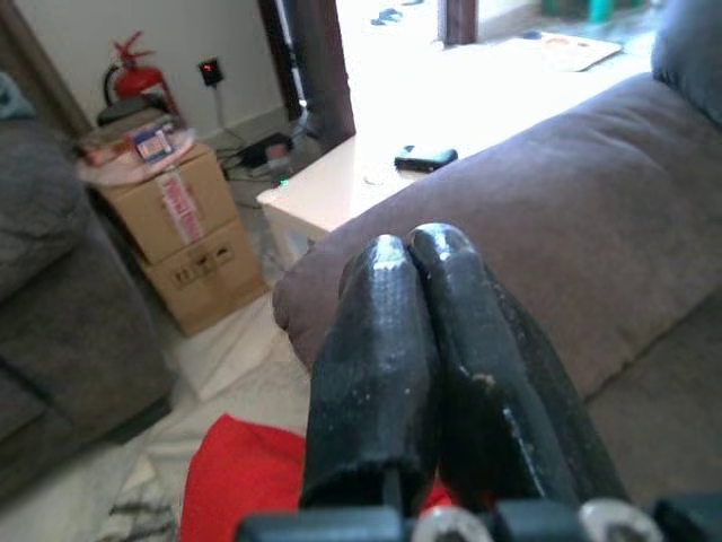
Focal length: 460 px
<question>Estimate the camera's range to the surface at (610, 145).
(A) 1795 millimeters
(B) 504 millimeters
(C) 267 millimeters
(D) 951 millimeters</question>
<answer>B</answer>
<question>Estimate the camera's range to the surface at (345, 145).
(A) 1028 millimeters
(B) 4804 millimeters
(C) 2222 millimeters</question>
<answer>A</answer>
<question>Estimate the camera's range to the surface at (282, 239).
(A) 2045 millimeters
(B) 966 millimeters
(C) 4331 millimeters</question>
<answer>B</answer>
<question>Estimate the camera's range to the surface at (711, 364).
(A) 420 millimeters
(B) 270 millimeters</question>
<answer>A</answer>
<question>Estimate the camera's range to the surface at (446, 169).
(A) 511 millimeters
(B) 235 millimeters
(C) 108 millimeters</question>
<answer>A</answer>
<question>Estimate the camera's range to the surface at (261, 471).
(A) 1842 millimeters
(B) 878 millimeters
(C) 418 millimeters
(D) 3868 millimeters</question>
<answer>C</answer>
